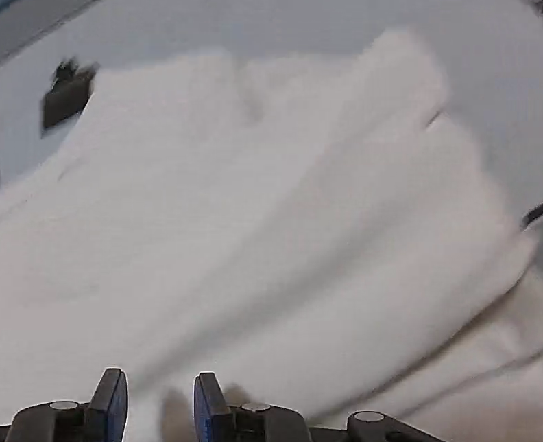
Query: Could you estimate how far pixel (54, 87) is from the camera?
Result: The depth is 33.8 centimeters.
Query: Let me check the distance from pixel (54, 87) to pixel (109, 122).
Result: 7.3 centimeters
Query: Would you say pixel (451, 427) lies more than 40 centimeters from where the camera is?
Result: no
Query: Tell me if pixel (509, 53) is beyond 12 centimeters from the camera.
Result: yes
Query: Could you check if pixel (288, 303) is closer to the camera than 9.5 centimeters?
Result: no
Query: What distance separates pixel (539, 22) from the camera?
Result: About 26.7 centimeters.
